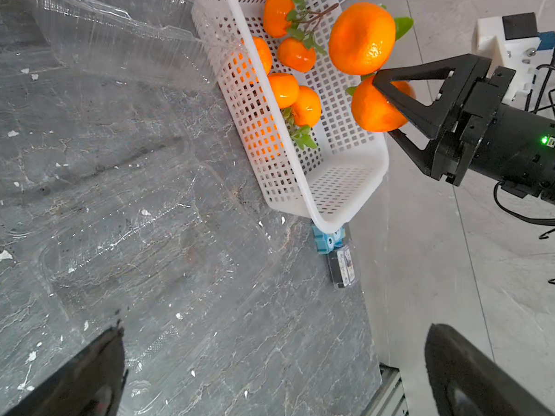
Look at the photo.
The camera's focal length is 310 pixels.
| three-part end effector move to the orange at (364,30) | 7.6 centimeters right, 7.0 centimeters up, 23.5 centimeters forward |
| fingertip-to-white basket at (321,182) distance | 40.9 centimeters |
